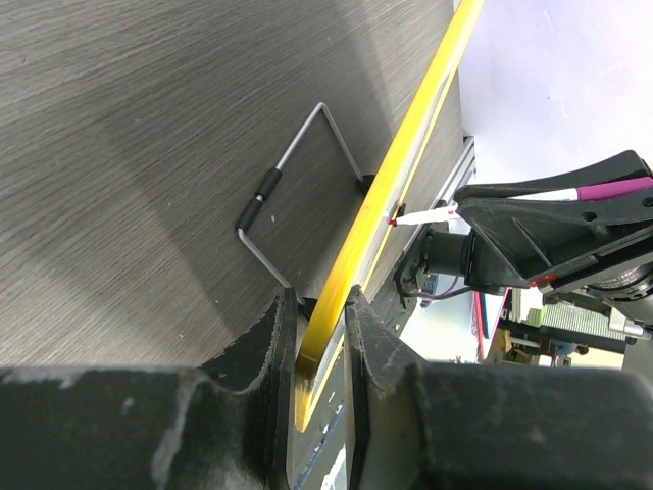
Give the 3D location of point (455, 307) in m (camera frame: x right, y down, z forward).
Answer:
(0.258, 0.122, 0.805)

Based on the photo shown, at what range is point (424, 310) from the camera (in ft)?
2.147

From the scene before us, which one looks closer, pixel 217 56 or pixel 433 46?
pixel 217 56

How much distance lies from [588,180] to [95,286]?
31.4 cm

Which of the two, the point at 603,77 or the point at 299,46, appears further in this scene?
the point at 603,77

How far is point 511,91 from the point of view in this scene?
676 mm

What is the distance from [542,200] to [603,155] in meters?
0.535

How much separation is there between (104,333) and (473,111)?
70.8 centimetres

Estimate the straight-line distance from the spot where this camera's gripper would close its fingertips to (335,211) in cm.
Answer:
25.1

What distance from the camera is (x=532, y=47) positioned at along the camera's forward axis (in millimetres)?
620

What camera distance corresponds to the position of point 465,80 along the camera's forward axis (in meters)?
0.698

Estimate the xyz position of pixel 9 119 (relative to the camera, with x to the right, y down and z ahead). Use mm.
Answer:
(-137, -55, 170)

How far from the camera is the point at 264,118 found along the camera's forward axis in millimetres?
298

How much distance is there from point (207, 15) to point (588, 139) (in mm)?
666

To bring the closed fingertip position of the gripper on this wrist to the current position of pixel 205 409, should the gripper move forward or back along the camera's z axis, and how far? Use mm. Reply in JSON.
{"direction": "back", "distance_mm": 115}

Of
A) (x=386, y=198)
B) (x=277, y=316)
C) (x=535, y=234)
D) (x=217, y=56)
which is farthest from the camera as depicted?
(x=535, y=234)

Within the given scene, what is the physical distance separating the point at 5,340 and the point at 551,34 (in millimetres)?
735

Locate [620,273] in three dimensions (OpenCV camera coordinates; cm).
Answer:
(20.8, 1.8, 28.1)

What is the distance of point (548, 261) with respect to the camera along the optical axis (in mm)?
279

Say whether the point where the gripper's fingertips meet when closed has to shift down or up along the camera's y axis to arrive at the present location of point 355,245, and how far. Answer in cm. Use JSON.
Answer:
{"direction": "up", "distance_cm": 1.9}

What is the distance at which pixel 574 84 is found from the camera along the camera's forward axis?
625 mm

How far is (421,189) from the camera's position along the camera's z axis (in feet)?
1.903

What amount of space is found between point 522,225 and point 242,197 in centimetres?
19.8

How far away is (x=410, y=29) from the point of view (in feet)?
1.608

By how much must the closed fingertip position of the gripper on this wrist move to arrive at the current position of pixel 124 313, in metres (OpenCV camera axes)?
(-0.111, 0.019, 0.076)

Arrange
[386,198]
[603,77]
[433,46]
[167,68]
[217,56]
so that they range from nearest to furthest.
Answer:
[386,198], [167,68], [217,56], [433,46], [603,77]

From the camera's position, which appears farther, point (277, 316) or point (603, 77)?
point (603, 77)
